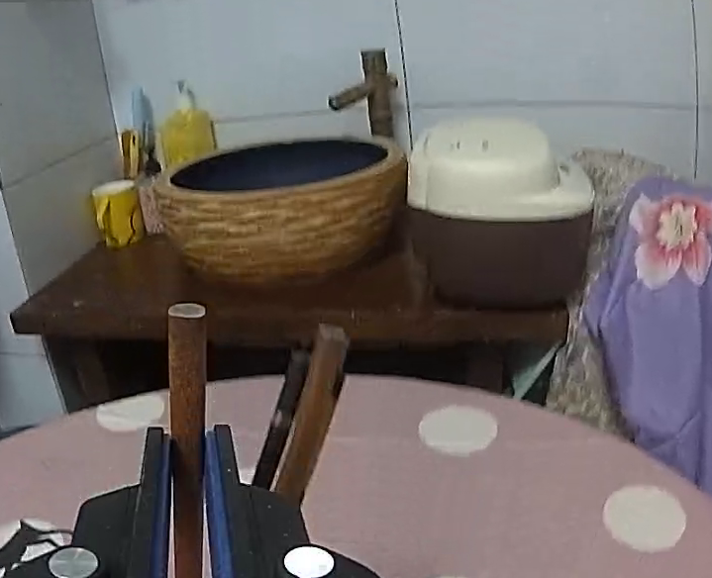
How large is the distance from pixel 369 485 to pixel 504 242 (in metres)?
0.32

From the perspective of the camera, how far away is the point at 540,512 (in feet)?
1.41

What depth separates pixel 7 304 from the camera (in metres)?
0.88

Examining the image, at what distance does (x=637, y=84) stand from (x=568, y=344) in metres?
0.60

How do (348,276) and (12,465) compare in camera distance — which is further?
(348,276)

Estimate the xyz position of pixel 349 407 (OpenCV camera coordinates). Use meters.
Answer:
(-0.004, 0.111, 0.570)

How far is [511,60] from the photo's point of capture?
3.411ft

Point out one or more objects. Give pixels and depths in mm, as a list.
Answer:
- pink dotted round table [532,543]: 401 mm

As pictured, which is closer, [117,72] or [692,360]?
[692,360]

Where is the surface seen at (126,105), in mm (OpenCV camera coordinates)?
(-449, -376, 1126)

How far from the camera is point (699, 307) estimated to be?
64.9 centimetres

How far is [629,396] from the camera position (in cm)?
67.6

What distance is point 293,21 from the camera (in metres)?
1.04

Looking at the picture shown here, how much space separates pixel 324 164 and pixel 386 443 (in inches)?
23.43

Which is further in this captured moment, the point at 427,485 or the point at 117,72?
the point at 117,72

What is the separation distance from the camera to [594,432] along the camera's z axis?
1.669 ft

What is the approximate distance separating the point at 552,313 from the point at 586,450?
0.26 meters

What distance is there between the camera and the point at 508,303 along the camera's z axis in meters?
0.72
